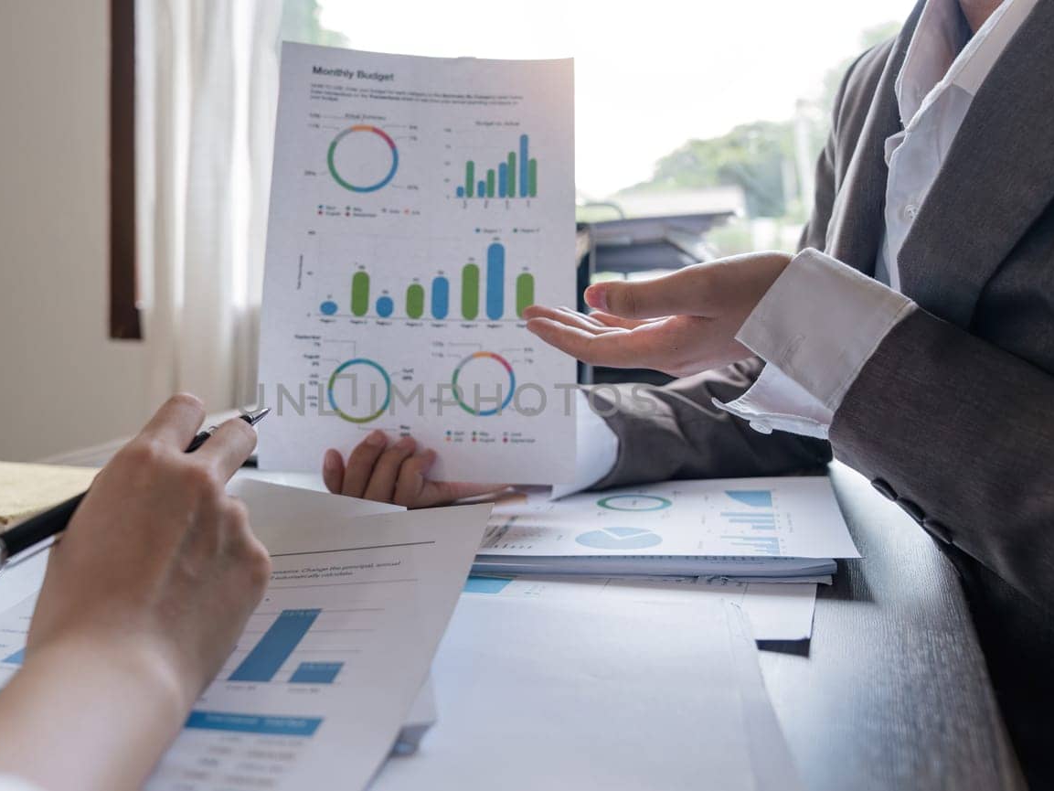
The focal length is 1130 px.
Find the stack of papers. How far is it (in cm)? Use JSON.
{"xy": [674, 532], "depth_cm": 67.7}
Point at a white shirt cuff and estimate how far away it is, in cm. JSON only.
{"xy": [814, 342], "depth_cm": 61.3}
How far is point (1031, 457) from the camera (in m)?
0.54
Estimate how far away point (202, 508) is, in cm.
47.6
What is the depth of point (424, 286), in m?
0.76
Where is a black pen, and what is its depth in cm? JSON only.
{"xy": [67, 509], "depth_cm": 51.7}
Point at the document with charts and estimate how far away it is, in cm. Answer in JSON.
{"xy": [418, 259], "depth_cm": 76.4}
